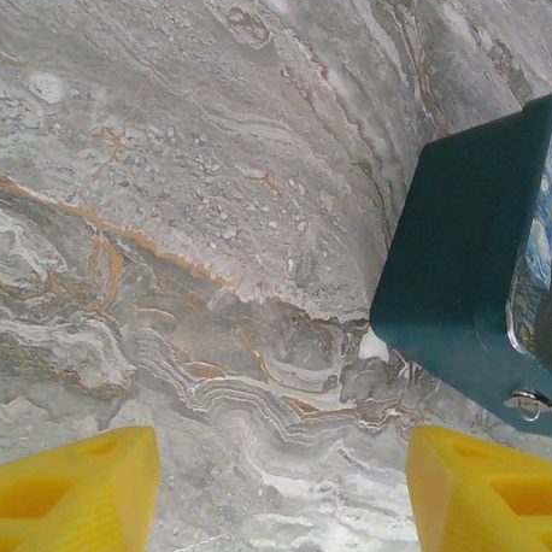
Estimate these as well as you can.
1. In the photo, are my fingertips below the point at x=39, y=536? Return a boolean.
false
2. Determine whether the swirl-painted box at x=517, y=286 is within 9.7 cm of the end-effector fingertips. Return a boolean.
false
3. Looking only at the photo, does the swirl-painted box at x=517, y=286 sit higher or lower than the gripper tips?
higher
